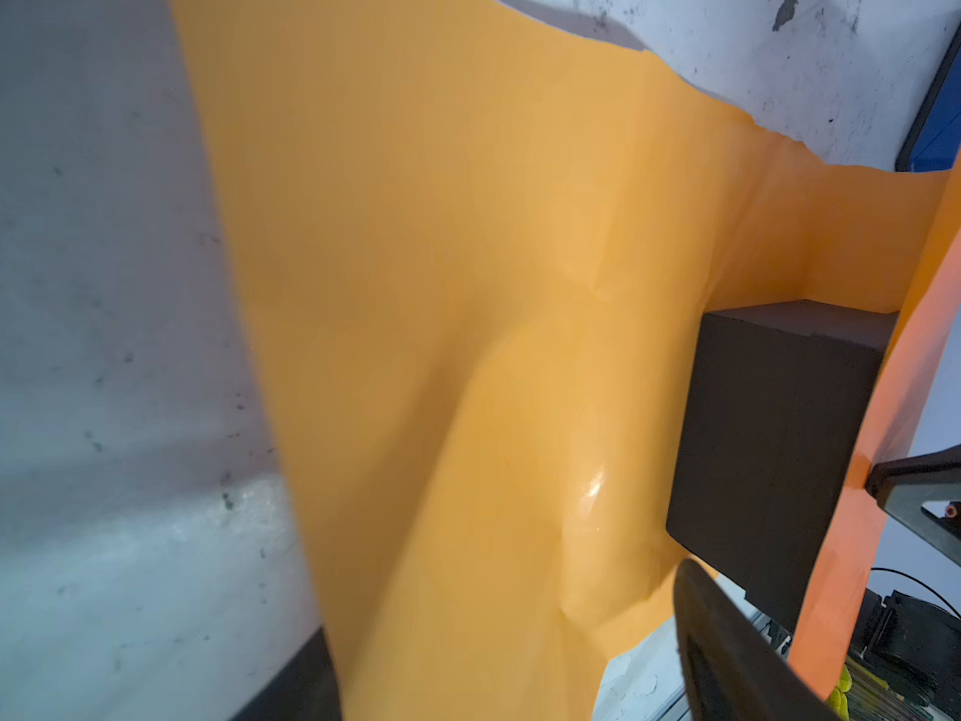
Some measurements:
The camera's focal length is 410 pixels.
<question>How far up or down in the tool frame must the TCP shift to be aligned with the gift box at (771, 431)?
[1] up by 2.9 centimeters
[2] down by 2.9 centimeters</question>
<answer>2</answer>
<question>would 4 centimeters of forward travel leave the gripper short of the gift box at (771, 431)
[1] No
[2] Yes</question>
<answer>2</answer>
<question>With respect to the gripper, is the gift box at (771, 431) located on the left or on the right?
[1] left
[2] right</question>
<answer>2</answer>
